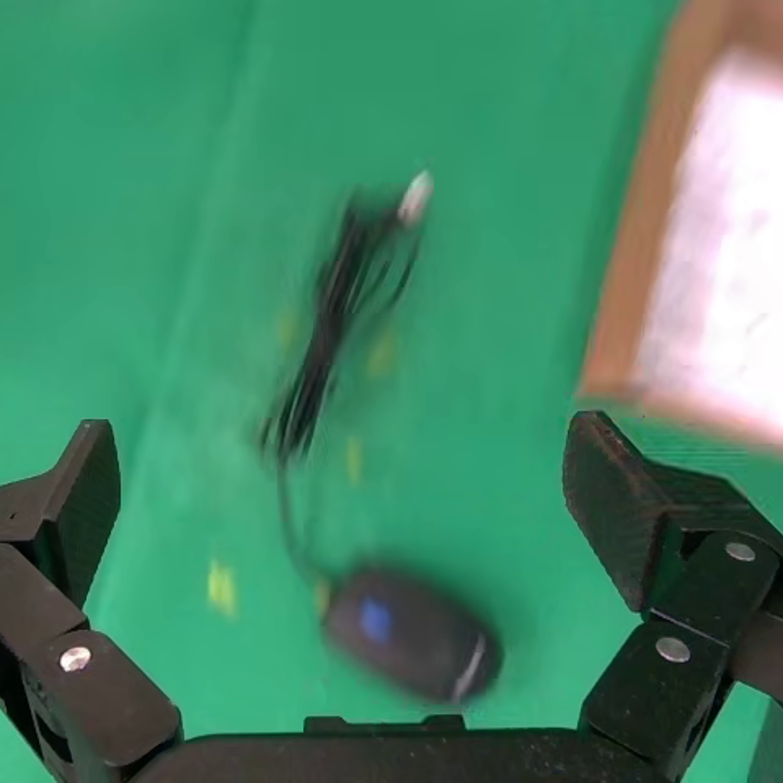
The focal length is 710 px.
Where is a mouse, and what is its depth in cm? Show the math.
Position in the image: (408, 630)
Endpoints: (333, 589), (485, 677)
Apparent size = sqrt((485 - 333)**2 + (677 - 589)**2) = 176 px
Actual size ~ 9.6 cm
Depth = focal length * actual size / apparent size = 710 * 9.6 / 176 = 38.7 cm
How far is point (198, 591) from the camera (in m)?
0.38
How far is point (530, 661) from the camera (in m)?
0.43
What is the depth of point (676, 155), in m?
0.40
